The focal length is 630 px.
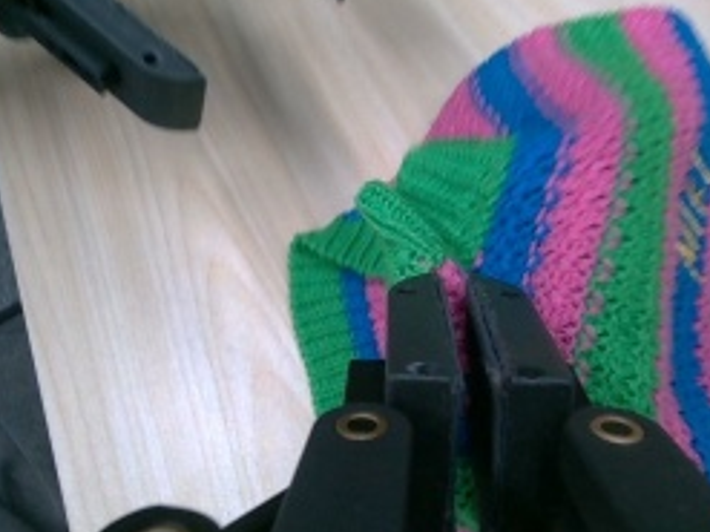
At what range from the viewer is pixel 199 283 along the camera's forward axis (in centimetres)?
21.4

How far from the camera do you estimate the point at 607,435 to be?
66mm

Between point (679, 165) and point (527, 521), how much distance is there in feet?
0.366

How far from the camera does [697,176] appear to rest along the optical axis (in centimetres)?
15.6

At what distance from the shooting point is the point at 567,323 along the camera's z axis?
0.123 m

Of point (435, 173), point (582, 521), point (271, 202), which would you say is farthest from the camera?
point (271, 202)

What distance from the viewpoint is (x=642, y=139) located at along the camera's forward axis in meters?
0.148

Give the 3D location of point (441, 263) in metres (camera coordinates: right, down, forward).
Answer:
(0.019, -0.001, 0.138)

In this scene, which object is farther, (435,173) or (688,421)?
(435,173)

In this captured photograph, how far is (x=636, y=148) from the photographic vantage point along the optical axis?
14.7cm

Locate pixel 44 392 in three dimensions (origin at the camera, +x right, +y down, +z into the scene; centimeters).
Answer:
(-10.2, 4.2, 21.0)

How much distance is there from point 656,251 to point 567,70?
0.204 ft

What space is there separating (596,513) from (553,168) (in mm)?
103

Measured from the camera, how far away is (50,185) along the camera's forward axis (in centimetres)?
25.1

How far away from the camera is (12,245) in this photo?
0.243 meters

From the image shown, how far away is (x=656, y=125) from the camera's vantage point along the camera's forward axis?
15.2 cm

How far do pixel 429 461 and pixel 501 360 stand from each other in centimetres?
1.6

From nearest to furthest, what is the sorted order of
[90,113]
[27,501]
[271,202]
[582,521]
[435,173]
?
1. [582,521]
2. [435,173]
3. [271,202]
4. [90,113]
5. [27,501]

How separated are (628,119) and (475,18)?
10.3 centimetres

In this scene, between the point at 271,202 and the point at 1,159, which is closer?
the point at 271,202

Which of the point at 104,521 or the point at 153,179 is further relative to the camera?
the point at 153,179

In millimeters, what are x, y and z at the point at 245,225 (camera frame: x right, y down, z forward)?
(-37, -14, 220)
